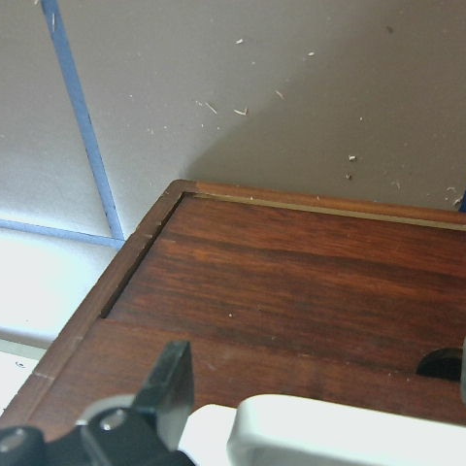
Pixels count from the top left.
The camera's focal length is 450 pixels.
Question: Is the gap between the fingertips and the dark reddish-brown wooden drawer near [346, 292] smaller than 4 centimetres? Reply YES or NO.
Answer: NO.

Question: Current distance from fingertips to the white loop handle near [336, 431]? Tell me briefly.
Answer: Right now, the white loop handle near [336, 431] is 3.8 centimetres from the gripper tips.

